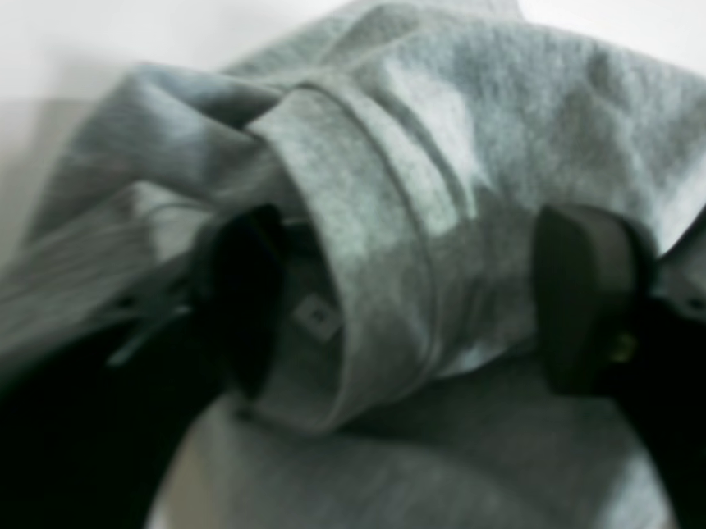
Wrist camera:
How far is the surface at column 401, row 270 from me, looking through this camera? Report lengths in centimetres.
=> Around 9.6 centimetres
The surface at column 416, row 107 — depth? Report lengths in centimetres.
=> Around 9.9 centimetres
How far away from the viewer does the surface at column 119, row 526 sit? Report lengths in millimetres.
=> Around 74 millimetres
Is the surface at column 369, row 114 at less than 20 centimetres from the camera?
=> Yes
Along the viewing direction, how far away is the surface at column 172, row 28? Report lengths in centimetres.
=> Around 17.4 centimetres
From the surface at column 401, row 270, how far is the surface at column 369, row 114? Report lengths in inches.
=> Around 1.4 inches
